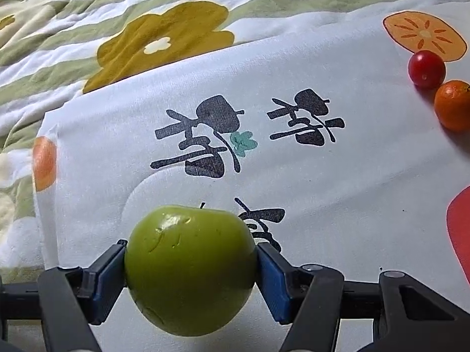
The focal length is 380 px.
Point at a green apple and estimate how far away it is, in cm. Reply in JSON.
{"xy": [190, 262], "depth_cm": 12.2}
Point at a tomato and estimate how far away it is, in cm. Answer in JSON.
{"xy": [427, 67], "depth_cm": 22.8}
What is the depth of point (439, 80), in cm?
22.9
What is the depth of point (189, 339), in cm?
17.4
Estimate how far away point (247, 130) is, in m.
0.25
